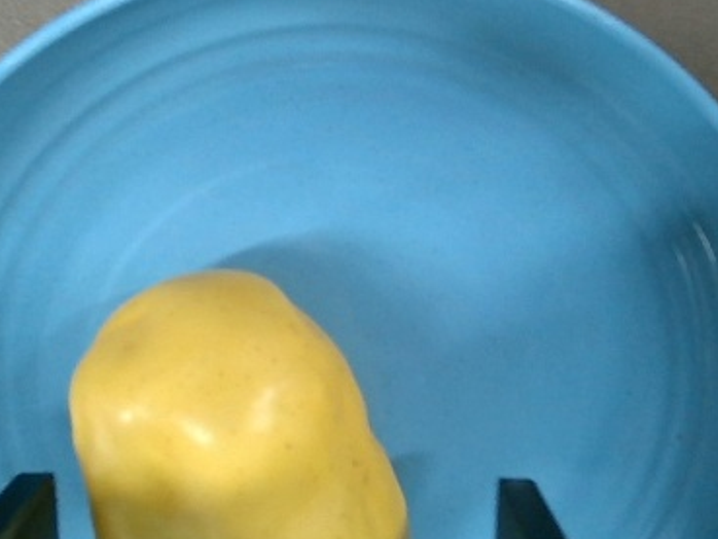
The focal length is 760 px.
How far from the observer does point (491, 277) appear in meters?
0.17

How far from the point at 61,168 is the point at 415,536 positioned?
118 mm

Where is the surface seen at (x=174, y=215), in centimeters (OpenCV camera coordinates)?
(-3.9, -1.2, 15.8)

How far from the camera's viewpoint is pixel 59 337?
16.4cm

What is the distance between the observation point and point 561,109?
150mm

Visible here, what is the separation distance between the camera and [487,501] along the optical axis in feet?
0.60

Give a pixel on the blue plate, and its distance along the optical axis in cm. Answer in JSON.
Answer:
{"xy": [563, 199], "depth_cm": 16.0}

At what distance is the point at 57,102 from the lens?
0.14m

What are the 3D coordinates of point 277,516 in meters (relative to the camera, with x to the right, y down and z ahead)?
(-0.014, 0.041, 0.129)

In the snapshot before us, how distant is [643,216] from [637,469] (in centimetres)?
6.1

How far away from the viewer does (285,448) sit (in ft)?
0.42

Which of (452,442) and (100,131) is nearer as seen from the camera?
(100,131)

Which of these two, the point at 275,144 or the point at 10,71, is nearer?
the point at 10,71

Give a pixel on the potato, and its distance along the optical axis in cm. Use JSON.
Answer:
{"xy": [242, 481], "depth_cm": 12.7}

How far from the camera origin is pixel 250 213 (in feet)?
0.52

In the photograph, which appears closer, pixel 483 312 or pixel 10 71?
pixel 10 71

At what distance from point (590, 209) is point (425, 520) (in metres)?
0.08

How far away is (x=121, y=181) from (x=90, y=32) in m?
0.03

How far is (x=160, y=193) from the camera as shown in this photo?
156mm
